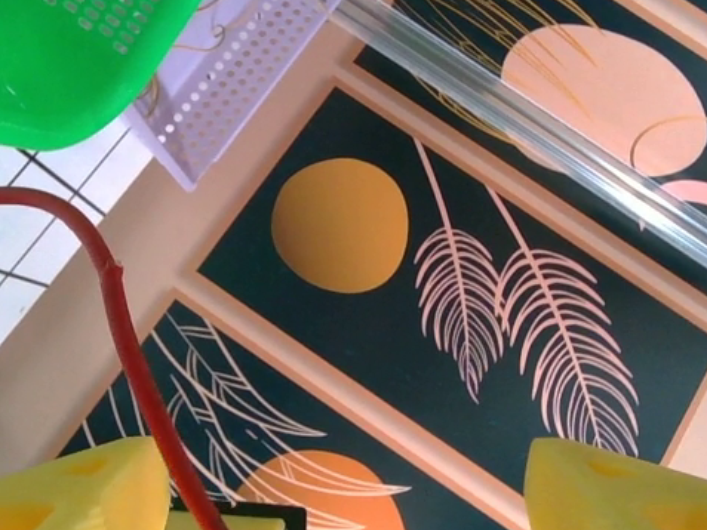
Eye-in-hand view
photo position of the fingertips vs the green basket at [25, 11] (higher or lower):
lower
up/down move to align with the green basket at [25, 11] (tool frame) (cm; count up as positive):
4.7
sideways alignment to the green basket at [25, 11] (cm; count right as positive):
-18.7
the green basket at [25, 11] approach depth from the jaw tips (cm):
30.0
